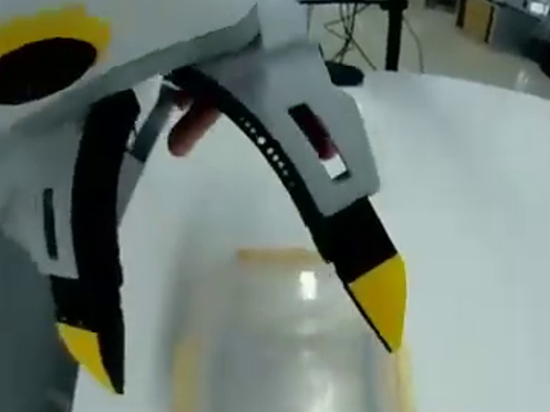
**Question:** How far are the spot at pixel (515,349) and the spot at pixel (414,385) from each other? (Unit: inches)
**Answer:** 3.8 inches

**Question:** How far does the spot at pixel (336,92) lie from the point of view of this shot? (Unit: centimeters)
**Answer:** 9.0 centimeters

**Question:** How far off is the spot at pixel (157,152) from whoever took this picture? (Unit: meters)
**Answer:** 0.424 meters

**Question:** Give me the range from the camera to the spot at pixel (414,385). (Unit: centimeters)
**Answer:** 18.4 centimeters

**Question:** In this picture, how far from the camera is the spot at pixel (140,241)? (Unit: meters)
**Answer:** 0.308 meters

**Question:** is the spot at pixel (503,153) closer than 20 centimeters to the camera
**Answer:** no

